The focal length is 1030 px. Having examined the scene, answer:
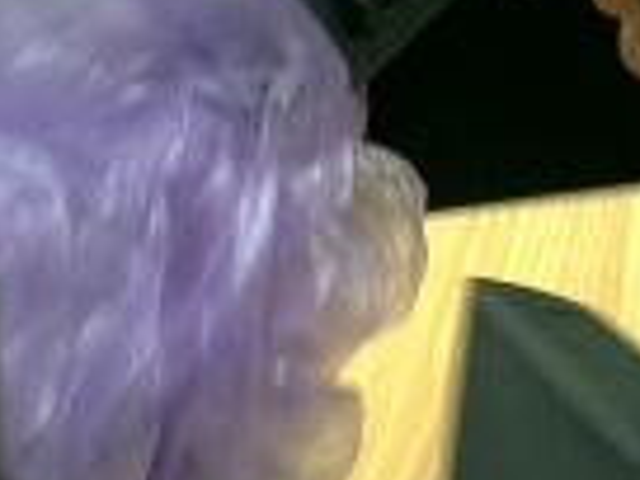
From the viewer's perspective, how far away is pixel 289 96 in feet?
0.43

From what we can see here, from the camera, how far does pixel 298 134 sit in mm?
131

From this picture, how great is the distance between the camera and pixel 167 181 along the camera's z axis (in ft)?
0.41

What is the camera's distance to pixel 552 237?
0.51 m

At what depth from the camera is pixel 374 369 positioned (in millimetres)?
477

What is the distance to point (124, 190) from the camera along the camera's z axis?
0.12 m

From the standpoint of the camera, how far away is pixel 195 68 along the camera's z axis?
0.419 feet

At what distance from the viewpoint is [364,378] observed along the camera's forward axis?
47.2 cm
